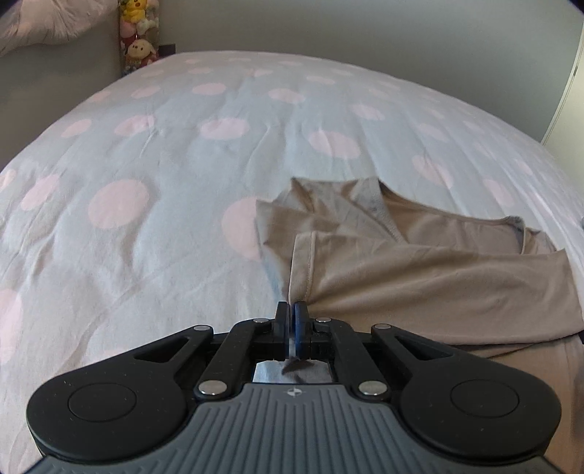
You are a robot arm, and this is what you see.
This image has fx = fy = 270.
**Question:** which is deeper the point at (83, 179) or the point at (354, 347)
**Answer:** point at (83, 179)

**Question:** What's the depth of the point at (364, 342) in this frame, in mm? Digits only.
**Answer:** 91

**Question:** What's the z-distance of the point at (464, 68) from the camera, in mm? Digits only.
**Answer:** 1254

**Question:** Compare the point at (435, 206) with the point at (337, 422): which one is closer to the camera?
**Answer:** point at (337, 422)

